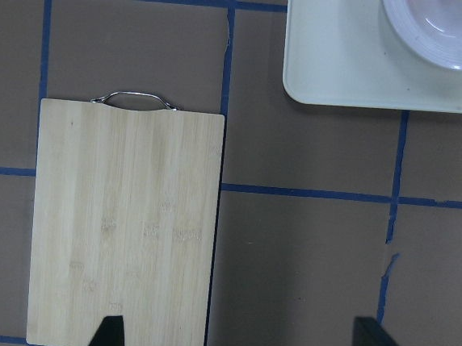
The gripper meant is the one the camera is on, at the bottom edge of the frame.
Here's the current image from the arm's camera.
How much further along its pointing direction must the tool tip go to reach the level of the bamboo cutting board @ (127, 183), in metres?
0.344
Checking alignment with the bamboo cutting board: does the arm go left or right?
left
In the gripper's own coordinates, how far up or down is the bamboo cutting board from its approach axis, in metres? Positive means up.
0.034
